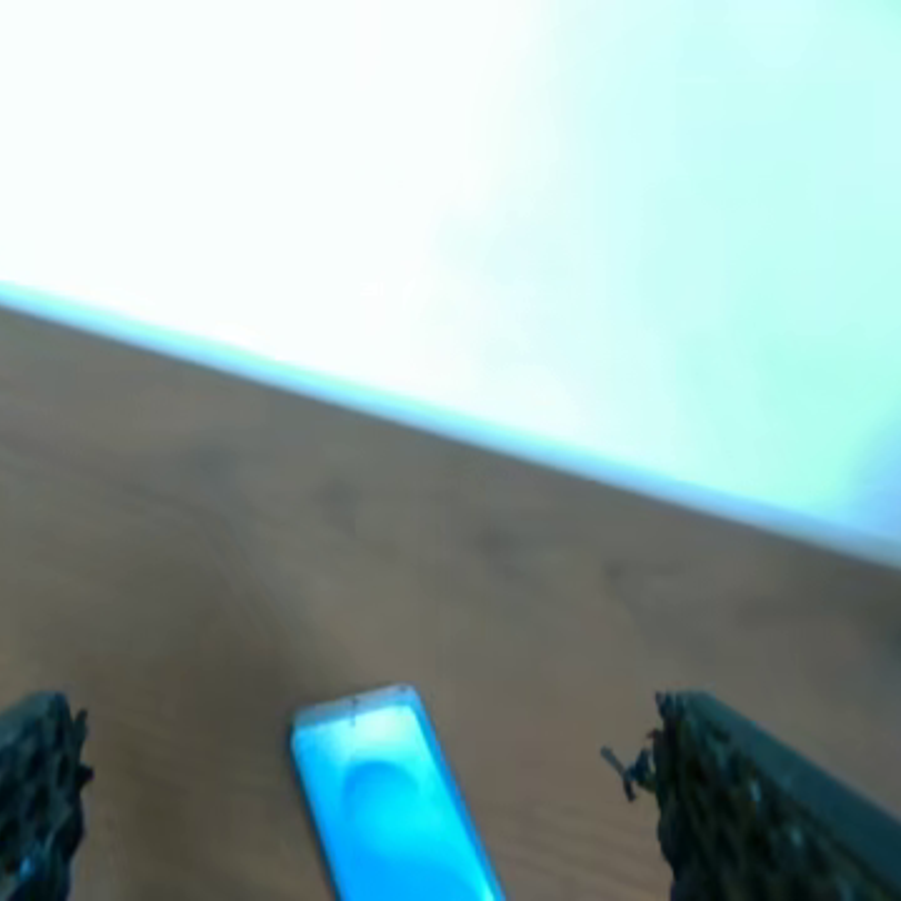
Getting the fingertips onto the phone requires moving 18 millimeters to the right, 258 millimeters down and 186 millimeters forward.
